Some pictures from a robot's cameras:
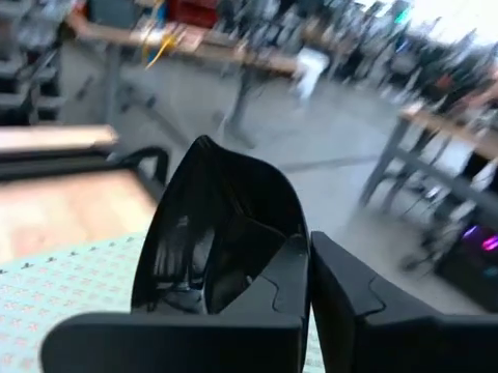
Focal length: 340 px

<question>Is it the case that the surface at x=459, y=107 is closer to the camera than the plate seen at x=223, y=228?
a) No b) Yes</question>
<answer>a) No</answer>
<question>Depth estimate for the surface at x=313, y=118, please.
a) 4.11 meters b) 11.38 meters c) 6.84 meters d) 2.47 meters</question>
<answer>a) 4.11 meters</answer>
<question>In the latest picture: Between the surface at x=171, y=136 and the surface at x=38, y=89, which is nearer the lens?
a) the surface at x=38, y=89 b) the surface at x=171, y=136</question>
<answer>a) the surface at x=38, y=89</answer>
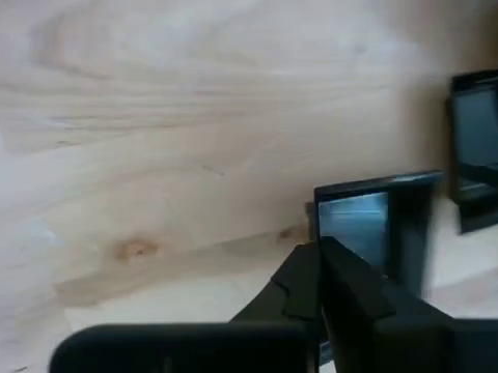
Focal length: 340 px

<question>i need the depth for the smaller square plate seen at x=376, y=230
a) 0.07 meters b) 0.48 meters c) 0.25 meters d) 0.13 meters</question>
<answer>d) 0.13 meters</answer>
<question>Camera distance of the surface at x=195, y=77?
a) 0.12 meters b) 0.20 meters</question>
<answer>a) 0.12 meters</answer>
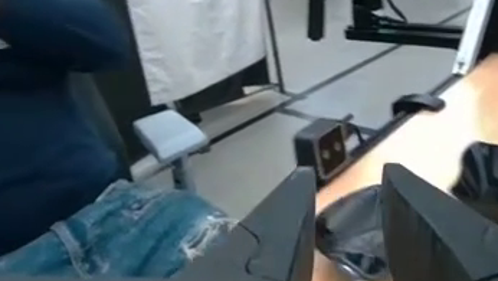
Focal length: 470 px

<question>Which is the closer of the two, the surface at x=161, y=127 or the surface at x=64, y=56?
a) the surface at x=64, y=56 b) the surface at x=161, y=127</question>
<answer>a) the surface at x=64, y=56</answer>
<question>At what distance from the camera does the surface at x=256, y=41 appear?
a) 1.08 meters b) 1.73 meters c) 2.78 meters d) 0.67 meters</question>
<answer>c) 2.78 meters</answer>
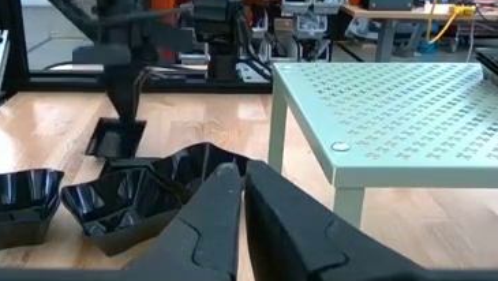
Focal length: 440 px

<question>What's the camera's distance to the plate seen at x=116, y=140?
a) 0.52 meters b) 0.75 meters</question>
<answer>a) 0.52 meters</answer>
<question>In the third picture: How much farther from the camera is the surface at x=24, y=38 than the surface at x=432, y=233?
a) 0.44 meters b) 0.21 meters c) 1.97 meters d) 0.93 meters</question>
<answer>a) 0.44 meters</answer>
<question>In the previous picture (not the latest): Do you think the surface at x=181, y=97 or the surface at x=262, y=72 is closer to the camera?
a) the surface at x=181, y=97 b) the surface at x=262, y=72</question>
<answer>a) the surface at x=181, y=97</answer>
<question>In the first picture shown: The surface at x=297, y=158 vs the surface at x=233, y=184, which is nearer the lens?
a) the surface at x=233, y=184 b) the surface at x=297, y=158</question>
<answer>a) the surface at x=233, y=184</answer>
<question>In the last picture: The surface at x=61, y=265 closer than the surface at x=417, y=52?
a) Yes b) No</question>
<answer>a) Yes</answer>
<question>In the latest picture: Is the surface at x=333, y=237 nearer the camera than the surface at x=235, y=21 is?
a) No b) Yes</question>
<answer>b) Yes</answer>
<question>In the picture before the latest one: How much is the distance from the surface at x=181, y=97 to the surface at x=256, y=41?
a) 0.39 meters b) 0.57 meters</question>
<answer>b) 0.57 meters</answer>
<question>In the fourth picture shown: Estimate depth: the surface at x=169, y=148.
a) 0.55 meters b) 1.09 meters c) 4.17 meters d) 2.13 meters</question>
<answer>a) 0.55 meters</answer>
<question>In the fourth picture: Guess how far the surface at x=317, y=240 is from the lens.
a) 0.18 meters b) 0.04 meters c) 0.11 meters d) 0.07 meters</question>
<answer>d) 0.07 meters</answer>
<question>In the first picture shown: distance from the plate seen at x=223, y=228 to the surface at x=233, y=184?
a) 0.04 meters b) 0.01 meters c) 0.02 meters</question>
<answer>c) 0.02 meters</answer>
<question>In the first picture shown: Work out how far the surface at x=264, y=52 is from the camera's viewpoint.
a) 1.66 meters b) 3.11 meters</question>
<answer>b) 3.11 meters</answer>
